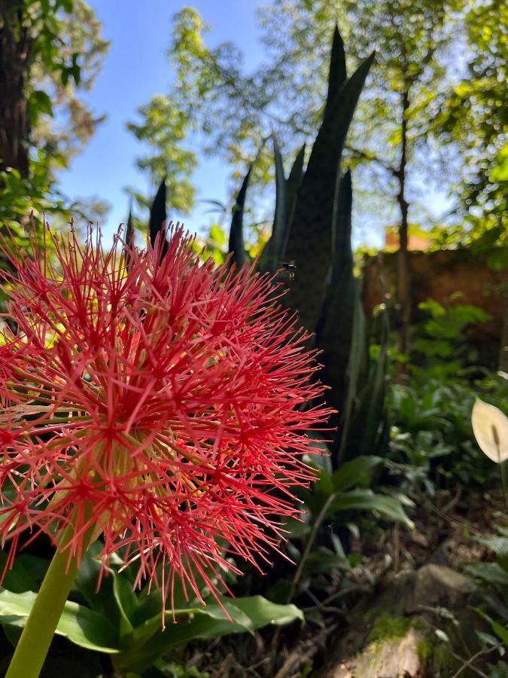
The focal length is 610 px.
Q: From where the camera stands, is the tall pointed succulent leaf located at column 320, row 199 or the thin tree trunk located at column 403, row 240 closer?
A: The tall pointed succulent leaf.
Q: Can you estimate how wide the tall pointed succulent leaf located at column 320, row 199 actually is?
A: About 71 millimetres.
Q: Now find how far the rock located at column 424, row 590 is from the thin tree trunk located at column 403, row 240.
A: About 2769 millimetres.
